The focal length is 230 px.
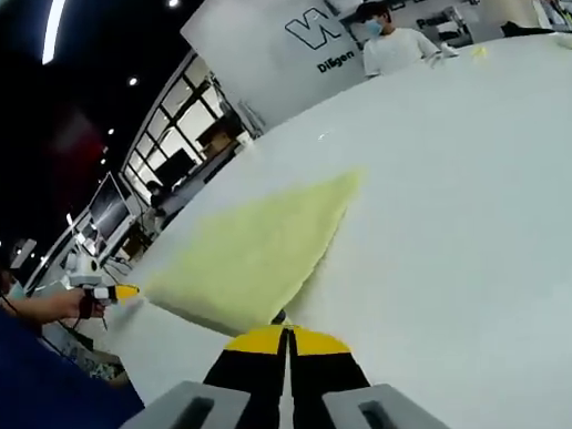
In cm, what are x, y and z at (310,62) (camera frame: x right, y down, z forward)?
(30.5, -179.4, 233.5)

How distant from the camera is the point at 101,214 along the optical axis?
2.983 feet

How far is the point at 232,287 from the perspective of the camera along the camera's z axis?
0.813 feet

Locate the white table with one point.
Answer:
[489, 198]

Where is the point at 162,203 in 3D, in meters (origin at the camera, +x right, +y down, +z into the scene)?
(-1.821, -0.169, 3.115)

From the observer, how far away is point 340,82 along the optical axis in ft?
7.86

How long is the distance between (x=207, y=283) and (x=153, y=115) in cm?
520.1

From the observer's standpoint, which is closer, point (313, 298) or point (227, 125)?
point (313, 298)

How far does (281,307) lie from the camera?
0.18 meters

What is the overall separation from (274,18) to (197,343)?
303.9 centimetres

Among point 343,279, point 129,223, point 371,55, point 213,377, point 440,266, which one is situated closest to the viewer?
point 213,377

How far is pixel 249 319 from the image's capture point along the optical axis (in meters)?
0.19

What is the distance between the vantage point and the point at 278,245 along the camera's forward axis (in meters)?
0.26

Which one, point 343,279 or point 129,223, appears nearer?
point 343,279

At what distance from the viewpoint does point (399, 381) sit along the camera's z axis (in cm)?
8.8

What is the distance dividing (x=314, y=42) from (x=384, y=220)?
9.199ft

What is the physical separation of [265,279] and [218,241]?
191mm

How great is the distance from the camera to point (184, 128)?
4.16 meters

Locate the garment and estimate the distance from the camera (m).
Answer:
[249,254], 0.286 m
